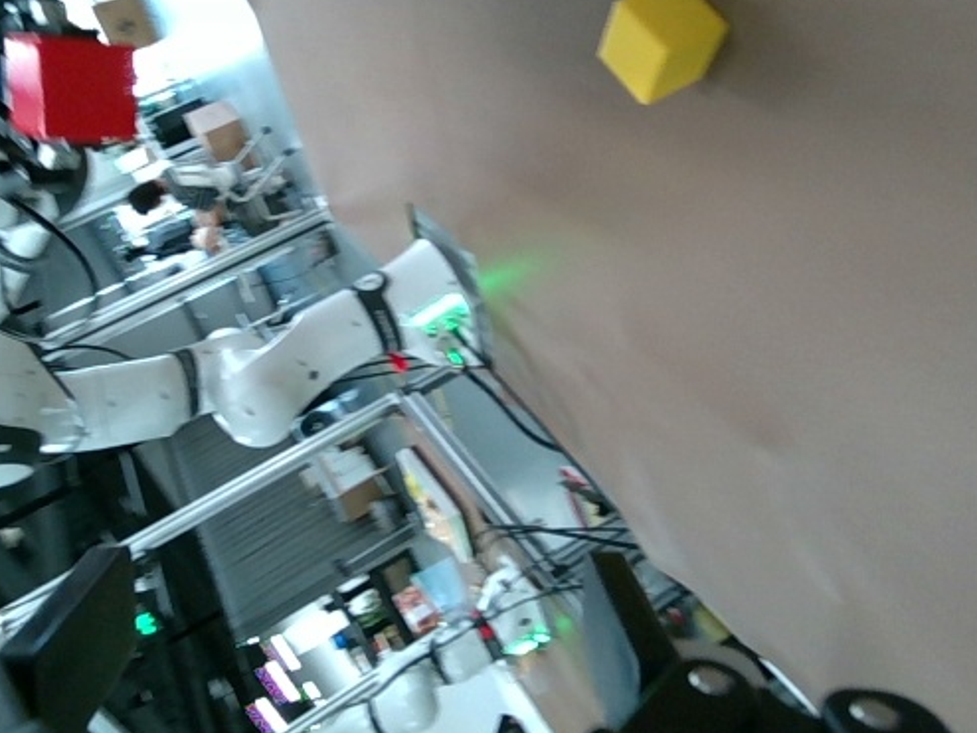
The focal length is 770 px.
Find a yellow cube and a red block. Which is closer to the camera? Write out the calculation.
Yellow cube: at (665, 34), depth ≈ 45.7 cm
Red block: at (68, 83), depth ≈ 39.1 cm
Compare the depths: 39.1 < 45.7
Answer: red block
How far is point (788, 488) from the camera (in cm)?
63.5
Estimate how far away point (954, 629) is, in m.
0.531
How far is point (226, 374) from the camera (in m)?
1.013
